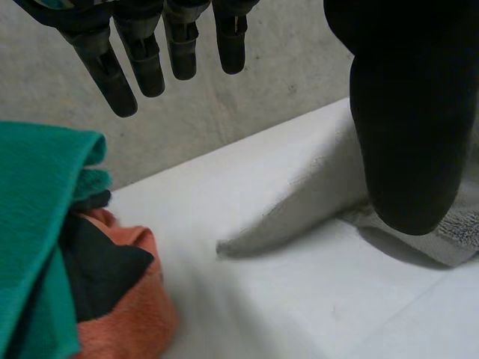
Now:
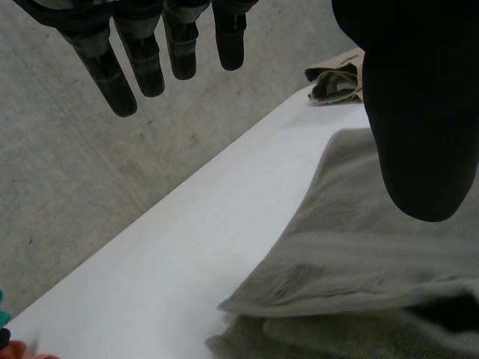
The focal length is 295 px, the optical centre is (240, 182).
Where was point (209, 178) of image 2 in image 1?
[302, 129]
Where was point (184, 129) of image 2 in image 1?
[286, 76]
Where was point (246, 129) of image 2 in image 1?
[344, 96]
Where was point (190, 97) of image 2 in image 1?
[302, 45]
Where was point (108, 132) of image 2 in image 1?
[218, 54]
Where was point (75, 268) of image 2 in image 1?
[151, 176]
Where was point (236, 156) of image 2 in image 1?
[334, 116]
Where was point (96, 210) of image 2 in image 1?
[184, 127]
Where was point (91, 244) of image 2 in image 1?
[171, 158]
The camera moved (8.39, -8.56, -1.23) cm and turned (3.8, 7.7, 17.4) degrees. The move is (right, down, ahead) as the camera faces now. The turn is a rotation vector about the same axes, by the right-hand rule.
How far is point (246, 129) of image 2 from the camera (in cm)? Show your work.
Same point in image 1: (344, 96)
Lens distortion: small
Without the rotation = (344, 96) rotated by (-3.8, -7.7, -17.4) degrees = (275, 99)
Shift in y = 99 - 129 = -30 px
Pixels from centre = 99 - 182 = -83 px
Depth = (focal length · move down - pixels from centre · move ahead) / shift = (295 · (-8.56) - (-83) · (-1.23)) / (-30) = (-2525.2 - 102.09) / (-30) = -2627.29 / (-30) = 87.6 cm
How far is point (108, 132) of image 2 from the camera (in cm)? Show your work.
Same point in image 1: (218, 54)
Lens distortion: small
Without the rotation = (218, 54) rotated by (-3.8, -7.7, -17.4) degrees = (144, 92)
Shift in y = 92 - 132 = -40 px
Pixels from centre = 92 - 182 = -90 px
Depth = (focal length · move down - pixels from centre · move ahead) / shift = (295 · (-8.56) - (-90) · (-1.23)) / (-40) = (-2525.2 - 110.7) / (-40) = -2635.9 / (-40) = 65.9 cm
